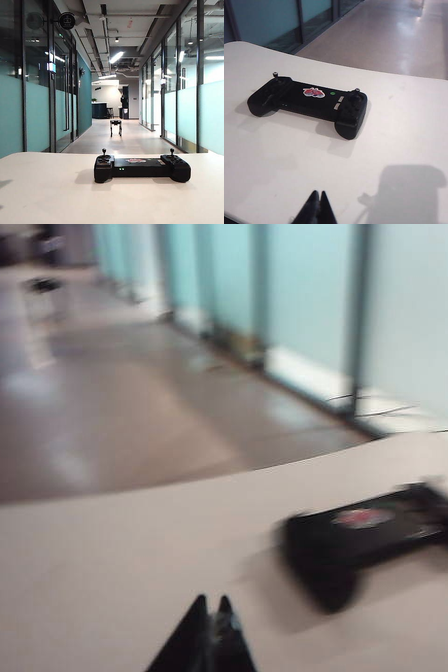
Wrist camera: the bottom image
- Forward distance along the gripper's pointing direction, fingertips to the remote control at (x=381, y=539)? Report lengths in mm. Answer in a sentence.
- I'd say 297 mm.
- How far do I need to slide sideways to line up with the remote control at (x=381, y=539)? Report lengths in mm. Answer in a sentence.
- My estimate is 134 mm right.
